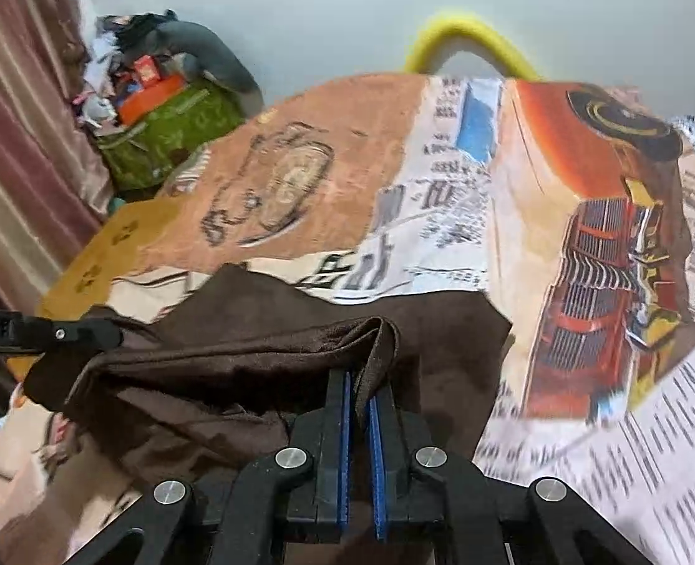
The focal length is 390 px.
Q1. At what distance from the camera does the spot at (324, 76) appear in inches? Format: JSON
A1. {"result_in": 52.3}

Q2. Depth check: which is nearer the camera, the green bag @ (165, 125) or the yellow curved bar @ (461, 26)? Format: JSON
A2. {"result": "yellow curved bar"}

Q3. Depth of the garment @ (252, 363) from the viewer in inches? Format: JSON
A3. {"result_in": 5.8}

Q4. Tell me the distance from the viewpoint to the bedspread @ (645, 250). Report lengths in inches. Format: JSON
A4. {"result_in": 9.5}

